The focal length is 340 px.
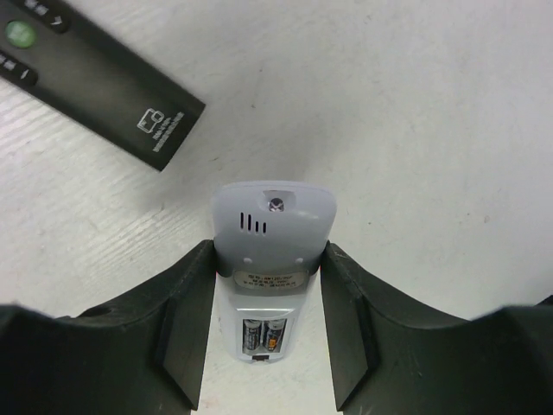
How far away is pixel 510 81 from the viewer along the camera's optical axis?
216 mm

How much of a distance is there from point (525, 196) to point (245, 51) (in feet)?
0.778

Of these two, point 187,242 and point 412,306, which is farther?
point 187,242

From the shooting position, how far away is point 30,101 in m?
0.147

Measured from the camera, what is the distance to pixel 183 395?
91 millimetres

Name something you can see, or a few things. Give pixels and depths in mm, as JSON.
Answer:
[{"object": "white remote control", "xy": [273, 216], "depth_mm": 120}, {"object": "black remote", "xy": [101, 82], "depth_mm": 141}]

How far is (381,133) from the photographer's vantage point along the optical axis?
0.663 feet

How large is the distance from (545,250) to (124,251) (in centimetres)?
33.3

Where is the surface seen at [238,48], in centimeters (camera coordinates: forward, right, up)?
(16.3, -1.7, 7.6)

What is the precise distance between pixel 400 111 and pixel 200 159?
12.0 centimetres

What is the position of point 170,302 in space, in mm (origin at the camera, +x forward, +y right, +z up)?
(82, -25, -23)

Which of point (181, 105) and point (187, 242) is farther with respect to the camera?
point (187, 242)

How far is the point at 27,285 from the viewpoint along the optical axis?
0.174 meters

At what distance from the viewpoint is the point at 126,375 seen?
59 millimetres

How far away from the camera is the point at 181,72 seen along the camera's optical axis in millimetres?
159

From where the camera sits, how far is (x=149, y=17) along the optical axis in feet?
0.486

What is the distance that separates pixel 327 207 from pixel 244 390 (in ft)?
0.613

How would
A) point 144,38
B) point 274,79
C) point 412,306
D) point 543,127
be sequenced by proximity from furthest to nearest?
point 543,127
point 274,79
point 144,38
point 412,306
